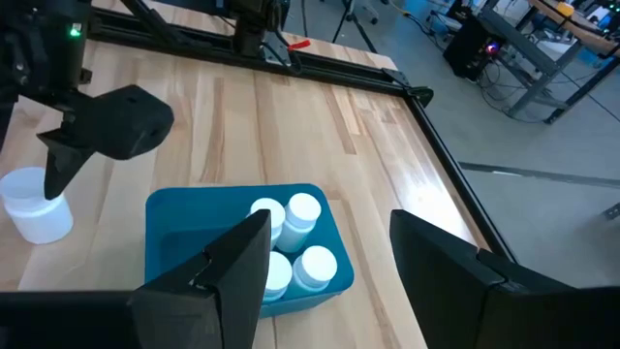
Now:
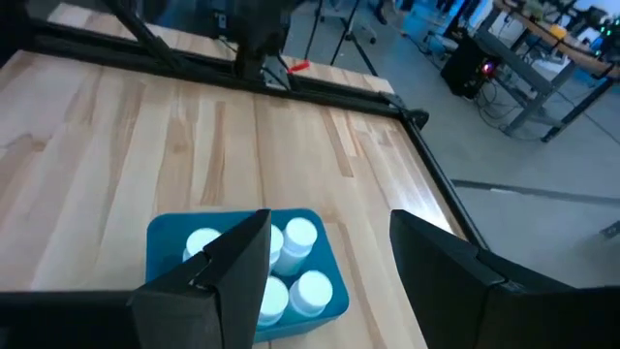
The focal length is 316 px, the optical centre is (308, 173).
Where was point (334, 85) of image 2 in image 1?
[336, 61]
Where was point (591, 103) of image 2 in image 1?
[596, 84]
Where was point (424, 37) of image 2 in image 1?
[427, 17]
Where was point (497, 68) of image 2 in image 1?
[501, 48]
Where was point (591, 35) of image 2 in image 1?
[599, 12]
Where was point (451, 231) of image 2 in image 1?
[456, 212]
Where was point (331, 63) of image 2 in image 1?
[333, 42]
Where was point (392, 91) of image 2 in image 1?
[396, 68]
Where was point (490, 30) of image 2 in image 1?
[495, 9]
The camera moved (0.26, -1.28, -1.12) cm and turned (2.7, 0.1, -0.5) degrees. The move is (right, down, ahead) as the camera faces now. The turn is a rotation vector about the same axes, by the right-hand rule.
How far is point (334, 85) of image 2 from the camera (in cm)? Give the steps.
Match in image 1: (336, 61)
Lens distortion: small
With the camera's turn undone = (336, 61) rotated by (-2.7, -0.1, 0.5) degrees = (336, 78)
Disparity in y = 78 - 85 = -7 px, too small to triangulate
Depth ≈ 71.4 cm
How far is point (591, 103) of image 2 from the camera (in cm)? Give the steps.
Match in image 1: (596, 84)
Lens distortion: small
With the camera's turn undone = (596, 84) rotated by (-2.7, -0.1, 0.5) degrees = (592, 102)
Disparity in x = 592 - 591 = 1 px, too small to triangulate
Depth ≈ 307.2 cm
